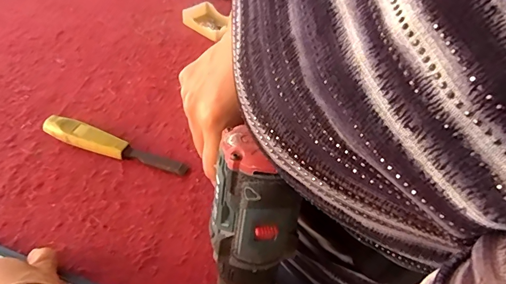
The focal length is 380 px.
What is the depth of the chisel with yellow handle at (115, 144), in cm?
47.5
